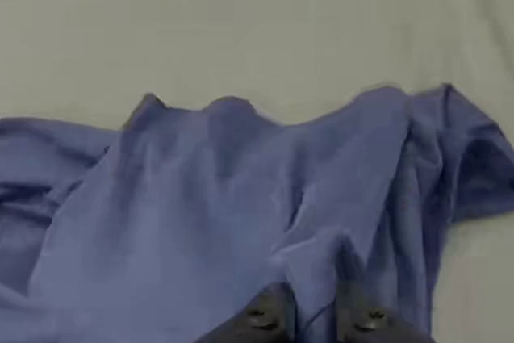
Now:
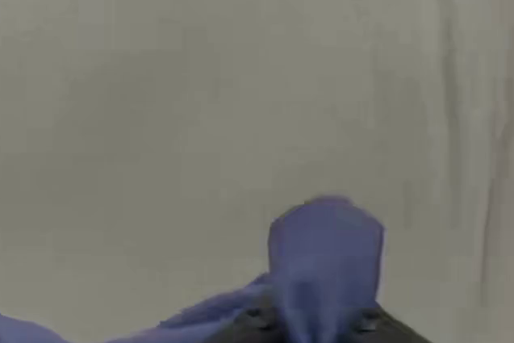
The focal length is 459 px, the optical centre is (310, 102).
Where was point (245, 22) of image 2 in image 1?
out of view
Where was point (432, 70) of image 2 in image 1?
[470, 14]
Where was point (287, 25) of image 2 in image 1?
out of view
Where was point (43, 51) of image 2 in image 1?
out of view
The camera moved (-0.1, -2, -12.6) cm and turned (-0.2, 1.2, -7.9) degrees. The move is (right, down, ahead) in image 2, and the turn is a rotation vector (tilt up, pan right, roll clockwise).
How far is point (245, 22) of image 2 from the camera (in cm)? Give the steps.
Same point in image 1: out of view, so can't triangulate
Depth by eye: about 57.1 cm
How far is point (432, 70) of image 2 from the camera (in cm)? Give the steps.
Same point in image 1: (470, 14)
Lens distortion: too large to triangulate
Depth by eye: about 47.8 cm
